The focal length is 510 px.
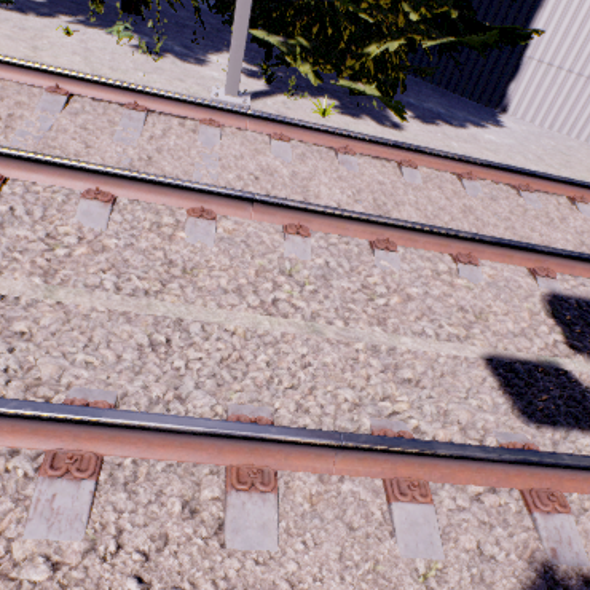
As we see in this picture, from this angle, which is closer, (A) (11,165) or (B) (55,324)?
(B) (55,324)

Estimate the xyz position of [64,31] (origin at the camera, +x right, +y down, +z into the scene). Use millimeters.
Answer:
(-3340, -3722, 7925)

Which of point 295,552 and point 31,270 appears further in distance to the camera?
point 31,270

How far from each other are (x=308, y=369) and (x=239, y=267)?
1.13 m

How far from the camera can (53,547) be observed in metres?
1.83

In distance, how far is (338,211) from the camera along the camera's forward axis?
4388mm

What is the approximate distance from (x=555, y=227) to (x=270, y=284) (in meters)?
3.88

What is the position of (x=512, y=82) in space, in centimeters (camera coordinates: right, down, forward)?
(419, -401, 1073)

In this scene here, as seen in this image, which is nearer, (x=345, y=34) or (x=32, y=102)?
(x=32, y=102)

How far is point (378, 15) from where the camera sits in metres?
8.63

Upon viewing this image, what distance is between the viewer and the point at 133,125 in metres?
5.45

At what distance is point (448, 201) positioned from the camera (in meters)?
5.85

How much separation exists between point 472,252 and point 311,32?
5921 mm

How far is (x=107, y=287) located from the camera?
3395 millimetres

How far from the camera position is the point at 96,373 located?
8.59ft

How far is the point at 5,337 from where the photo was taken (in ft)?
8.96

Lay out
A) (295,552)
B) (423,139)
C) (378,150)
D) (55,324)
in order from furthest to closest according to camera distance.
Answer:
(423,139)
(378,150)
(55,324)
(295,552)

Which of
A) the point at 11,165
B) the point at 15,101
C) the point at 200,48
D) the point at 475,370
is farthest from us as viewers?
the point at 200,48

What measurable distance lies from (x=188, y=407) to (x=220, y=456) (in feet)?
1.23

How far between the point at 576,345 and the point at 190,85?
5.99 m

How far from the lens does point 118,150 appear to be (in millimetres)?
4893

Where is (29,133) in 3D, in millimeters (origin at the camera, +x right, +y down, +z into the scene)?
(-2379, -1405, 4761)

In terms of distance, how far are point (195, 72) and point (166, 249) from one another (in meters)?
5.20
